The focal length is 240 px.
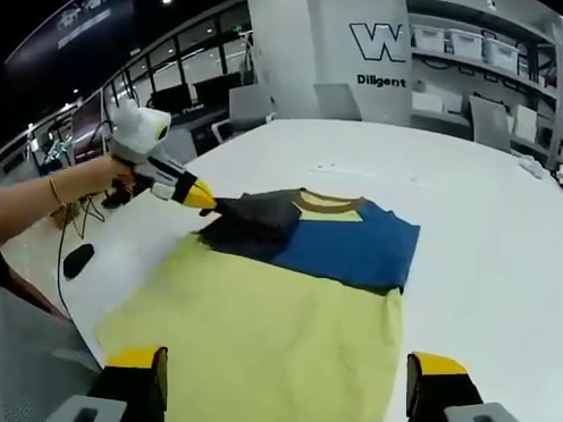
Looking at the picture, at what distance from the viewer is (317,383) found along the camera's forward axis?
173 mm

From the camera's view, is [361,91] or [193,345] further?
[361,91]

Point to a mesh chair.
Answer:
[24, 398]

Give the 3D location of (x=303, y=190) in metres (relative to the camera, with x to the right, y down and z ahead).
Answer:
(0.045, -0.043, 0.482)

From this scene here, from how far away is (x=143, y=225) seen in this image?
47.4 cm

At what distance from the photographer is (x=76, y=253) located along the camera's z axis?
1.270ft

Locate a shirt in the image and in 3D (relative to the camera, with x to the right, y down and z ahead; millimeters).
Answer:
(268, 347), at (-13, 138, 213)

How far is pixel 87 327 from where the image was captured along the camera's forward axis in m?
0.244

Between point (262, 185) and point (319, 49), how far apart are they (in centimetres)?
240.5

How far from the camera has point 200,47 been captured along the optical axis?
129.38 inches

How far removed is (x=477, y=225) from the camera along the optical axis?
1.074 feet

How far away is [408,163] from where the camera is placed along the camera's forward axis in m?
0.564

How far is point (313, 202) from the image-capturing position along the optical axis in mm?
434

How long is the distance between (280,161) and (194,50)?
13.659 feet

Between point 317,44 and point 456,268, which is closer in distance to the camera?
point 456,268

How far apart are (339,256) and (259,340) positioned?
153 millimetres

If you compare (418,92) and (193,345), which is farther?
(418,92)

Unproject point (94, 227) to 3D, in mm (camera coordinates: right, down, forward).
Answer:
(-528, 25, 526)

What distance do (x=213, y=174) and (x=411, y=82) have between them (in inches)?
72.53
